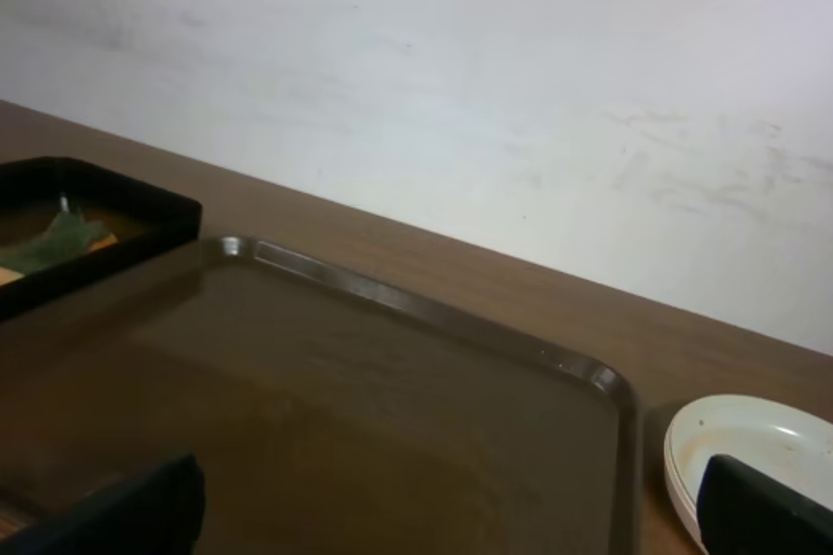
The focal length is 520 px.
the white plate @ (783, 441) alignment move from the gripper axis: Right by 0.258 meters, down by 0.204 meters.
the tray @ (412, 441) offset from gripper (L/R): Left by 0.025 meters.
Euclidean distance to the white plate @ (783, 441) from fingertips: 0.411 meters.
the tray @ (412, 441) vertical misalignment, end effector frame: Down by 0.163 meters.
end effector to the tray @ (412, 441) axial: 0.197 meters.
